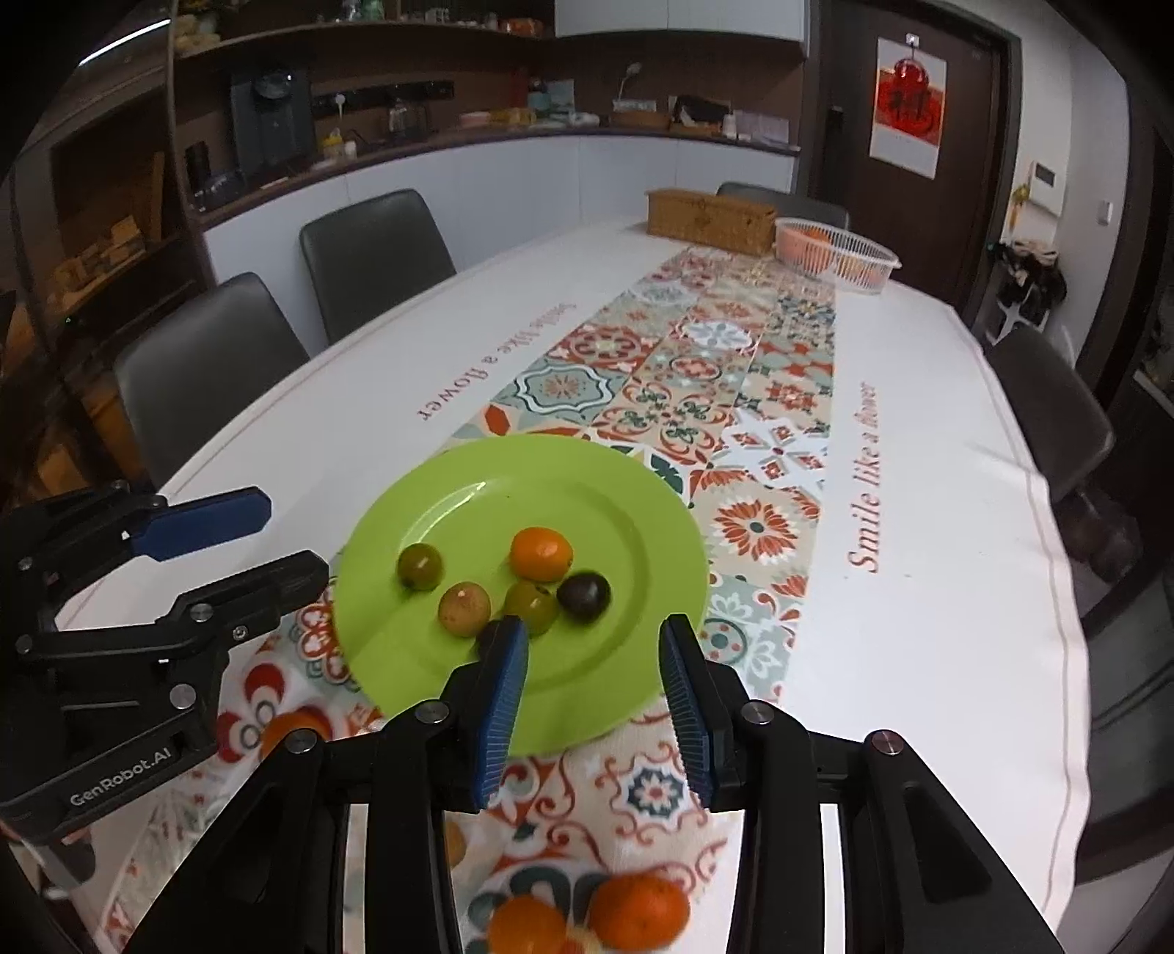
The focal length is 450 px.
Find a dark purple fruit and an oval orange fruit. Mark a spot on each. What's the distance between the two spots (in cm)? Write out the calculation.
Dark purple fruit: at (585, 594), depth ~ 23.3 cm
Oval orange fruit: at (540, 551), depth ~ 24.6 cm
Gap in the image plane ~ 3.3 cm
Depth gap = 24.6 - 23.3 = 1.3 cm
Straight-line distance = sqrt(gap in the image plane**2 + depth gap**2) = sqrt(3.3**2 + 1.3**2) = 3.5 cm
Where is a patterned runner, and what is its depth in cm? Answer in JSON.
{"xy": [703, 372], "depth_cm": 43.1}
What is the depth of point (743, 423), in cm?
37.4
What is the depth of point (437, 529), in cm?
28.7
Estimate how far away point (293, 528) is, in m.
0.296
